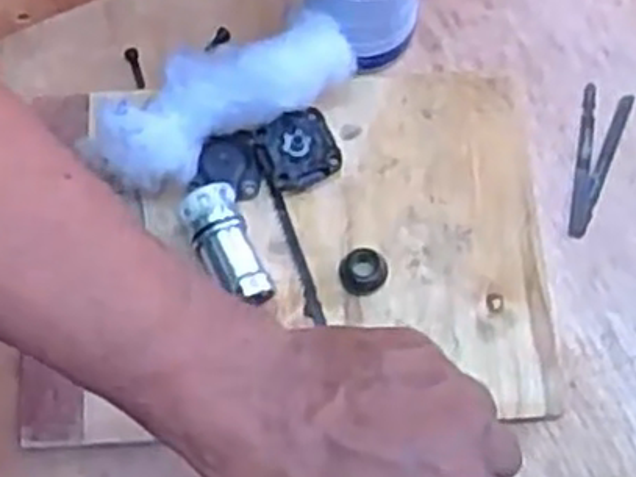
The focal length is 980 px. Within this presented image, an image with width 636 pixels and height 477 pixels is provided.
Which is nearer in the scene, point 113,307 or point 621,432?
point 113,307

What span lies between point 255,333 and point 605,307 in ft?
0.843

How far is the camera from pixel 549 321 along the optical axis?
528mm

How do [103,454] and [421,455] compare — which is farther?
[103,454]

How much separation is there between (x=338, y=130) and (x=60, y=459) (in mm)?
238

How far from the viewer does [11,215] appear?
302mm

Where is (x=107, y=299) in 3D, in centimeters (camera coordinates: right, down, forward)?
(-6.9, 2.0, 31.9)

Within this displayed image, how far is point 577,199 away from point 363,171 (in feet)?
0.401

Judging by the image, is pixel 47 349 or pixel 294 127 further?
pixel 294 127

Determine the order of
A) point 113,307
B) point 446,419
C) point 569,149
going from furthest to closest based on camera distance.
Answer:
point 569,149, point 446,419, point 113,307

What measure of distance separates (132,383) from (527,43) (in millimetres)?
368

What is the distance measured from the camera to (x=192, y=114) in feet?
1.706

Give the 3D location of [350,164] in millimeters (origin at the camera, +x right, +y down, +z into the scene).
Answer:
(18, -41, 561)

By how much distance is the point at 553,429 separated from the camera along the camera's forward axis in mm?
513

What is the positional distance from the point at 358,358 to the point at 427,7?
0.308 meters

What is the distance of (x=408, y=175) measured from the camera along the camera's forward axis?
1.839 feet

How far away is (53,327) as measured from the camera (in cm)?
31.7

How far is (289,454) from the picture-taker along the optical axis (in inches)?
13.45

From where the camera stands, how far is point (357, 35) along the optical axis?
552 millimetres

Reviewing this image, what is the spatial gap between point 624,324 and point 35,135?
346mm

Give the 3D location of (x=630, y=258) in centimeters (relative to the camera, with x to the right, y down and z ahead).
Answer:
(17.3, 1.2, 55.0)

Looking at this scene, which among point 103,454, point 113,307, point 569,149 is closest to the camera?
point 113,307

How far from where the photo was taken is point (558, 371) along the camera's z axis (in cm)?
52.3
